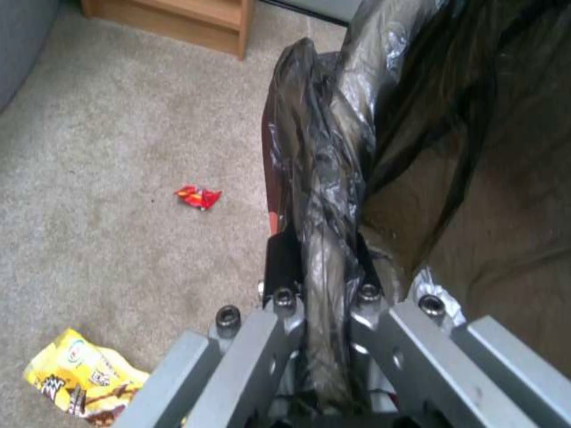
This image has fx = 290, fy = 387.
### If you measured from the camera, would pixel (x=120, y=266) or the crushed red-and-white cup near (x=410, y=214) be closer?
Not visible

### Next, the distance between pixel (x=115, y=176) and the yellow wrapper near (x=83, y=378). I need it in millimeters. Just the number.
269

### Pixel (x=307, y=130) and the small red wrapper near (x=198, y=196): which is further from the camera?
small red wrapper near (x=198, y=196)

